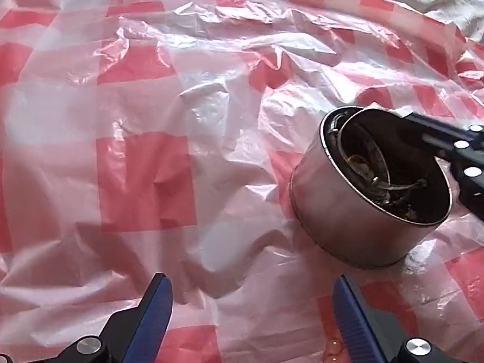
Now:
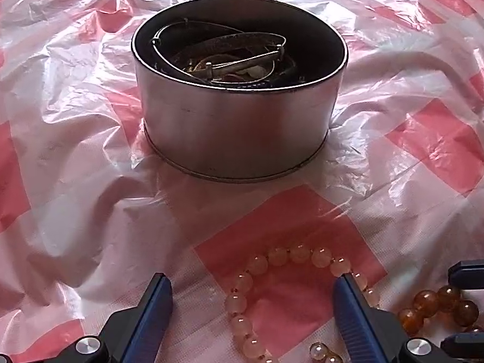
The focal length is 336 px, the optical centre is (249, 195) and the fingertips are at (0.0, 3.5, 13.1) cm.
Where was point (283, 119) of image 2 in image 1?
[396, 238]
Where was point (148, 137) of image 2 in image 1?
[293, 202]
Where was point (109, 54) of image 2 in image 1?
[268, 109]
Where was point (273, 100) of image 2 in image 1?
[396, 224]
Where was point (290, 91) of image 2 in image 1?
[408, 224]
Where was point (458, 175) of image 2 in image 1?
[481, 306]
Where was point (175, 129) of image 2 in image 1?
[322, 208]
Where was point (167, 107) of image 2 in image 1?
[325, 189]
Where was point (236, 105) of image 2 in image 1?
[372, 215]
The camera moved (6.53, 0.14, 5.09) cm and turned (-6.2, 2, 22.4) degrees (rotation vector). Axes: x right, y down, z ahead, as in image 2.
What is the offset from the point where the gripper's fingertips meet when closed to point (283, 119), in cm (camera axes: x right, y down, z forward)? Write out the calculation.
Same point in image 1: (396, 238)
Lens distortion: too large to triangulate
Depth: about 12.4 cm
Right of the camera = (x - centre x) * depth / focal length = (283 - 249) * 12.4 / 336 = 1.3 cm
Down from the camera = (y - centre y) * depth / focal length = (119 - 195) * 12.4 / 336 = -2.8 cm
Offset = (right, down, depth) - fingertips = (1.3, -2.8, 12.4) - (0.0, 3.5, 13.1) = (1.3, -6.3, -0.7) cm
Between the fingers? no
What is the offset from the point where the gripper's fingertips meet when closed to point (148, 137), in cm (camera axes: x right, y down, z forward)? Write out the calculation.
Same point in image 1: (293, 202)
Lens distortion: small
Without the rotation = (293, 202) rotated by (6.2, -2, -22.4) degrees = (274, 151)
Parallax in x = 274 - 148 = 126 px
Pixels from centre = 274 - 249 = 25 px
Depth = (focal length * move right - pixels from centre * move ahead) / parallax = (336 * 6.53 - 25 * 5.09) / 126 = (2194.08 - 127.25) / 126 = 2066.83 / 126 = 16.4 cm
Right of the camera: about -5.1 cm
Down from the camera: about -2.9 cm
Offset = (right, down, depth) - fingertips = (-5.1, -2.9, 16.4) - (0.0, 3.5, 13.1) = (-5.1, -6.4, 3.3) cm
Between the fingers? no
